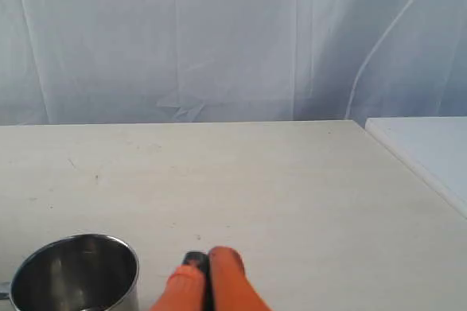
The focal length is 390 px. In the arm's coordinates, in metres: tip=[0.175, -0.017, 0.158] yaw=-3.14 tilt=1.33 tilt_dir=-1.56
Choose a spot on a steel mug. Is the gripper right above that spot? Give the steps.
Steel mug: pixel (69, 299)
Where the gripper would land: below the picture
Error right in the picture ≈ -0.111 m
Error up in the picture ≈ 0.127 m
Picture right, in the arm's axes = (cos(yaw), sin(yaw)) = (cos(-3.14), sin(-3.14)) = (-1.000, -0.002)
Picture up, in the arm's axes = (-sin(yaw), cos(yaw)) = (0.002, -1.000)
Move = error right · picture right + error up · picture up = -0.111 · (-1.000, -0.002) + 0.127 · (0.002, -1.000) = (0.111, -0.127) m
Target = tip + move = (0.175, -0.017) + (0.111, -0.127) = (0.286, -0.144) m
Length of the move = √(0.111² + (-0.127)²) = 0.169 m
Lined up (within 0.02 m)? 0.169 ≥ 0.02, so no
